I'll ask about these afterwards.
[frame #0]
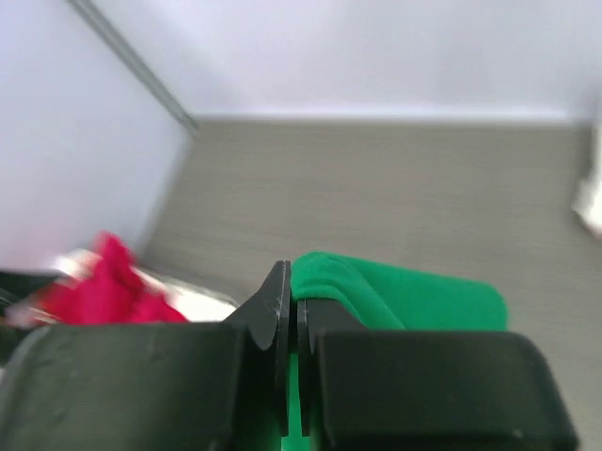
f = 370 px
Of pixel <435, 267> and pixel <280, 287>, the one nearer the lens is pixel <280, 287>.
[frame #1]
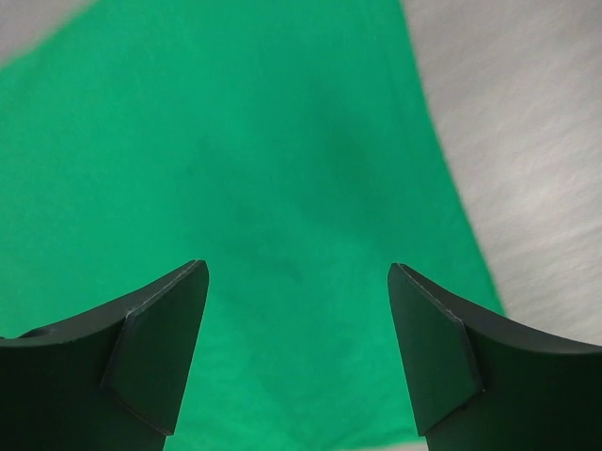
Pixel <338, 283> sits 301 millimetres from the camera.
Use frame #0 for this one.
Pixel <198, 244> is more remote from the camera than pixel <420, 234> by 144 millimetres.
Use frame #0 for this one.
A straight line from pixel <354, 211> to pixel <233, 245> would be 248 millimetres long.
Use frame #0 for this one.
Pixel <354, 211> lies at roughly 683 millimetres from the camera.
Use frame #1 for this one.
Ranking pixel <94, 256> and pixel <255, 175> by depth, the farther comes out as pixel <94, 256>.
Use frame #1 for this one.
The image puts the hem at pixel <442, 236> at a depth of 273 millimetres.
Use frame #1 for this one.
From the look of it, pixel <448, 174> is 264 millimetres from the camera.
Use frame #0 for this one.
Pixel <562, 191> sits 577 millimetres from the camera.
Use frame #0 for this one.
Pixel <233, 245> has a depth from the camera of 738 millimetres.
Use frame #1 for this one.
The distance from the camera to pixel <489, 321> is 85 millimetres.
